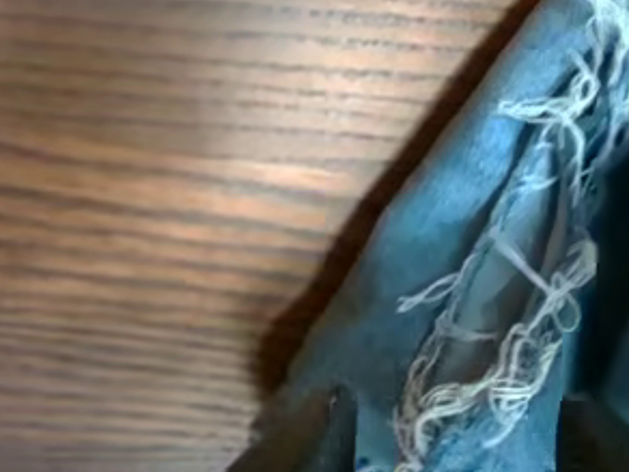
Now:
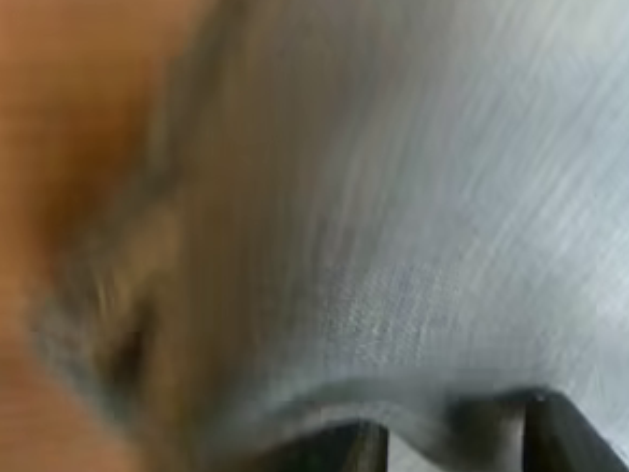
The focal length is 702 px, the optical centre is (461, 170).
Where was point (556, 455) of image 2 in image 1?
on the gripper
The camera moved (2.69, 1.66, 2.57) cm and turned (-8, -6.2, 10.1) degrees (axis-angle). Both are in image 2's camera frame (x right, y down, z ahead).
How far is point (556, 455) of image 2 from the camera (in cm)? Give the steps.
Same point in image 1: it moves with the camera, so can't triangulate
Depth ≈ 7.3 cm
